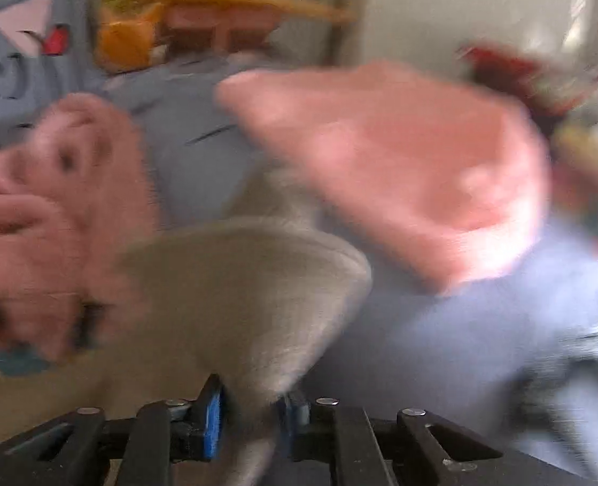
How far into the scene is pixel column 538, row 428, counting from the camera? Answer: ~12.2 centimetres.
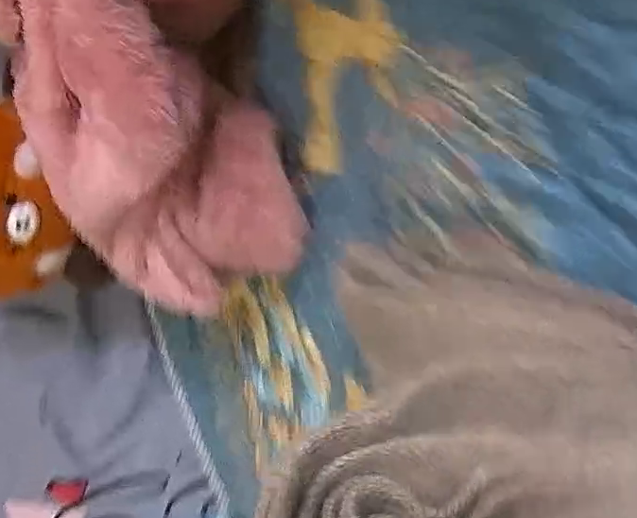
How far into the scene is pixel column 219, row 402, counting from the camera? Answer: ~57.7 centimetres.
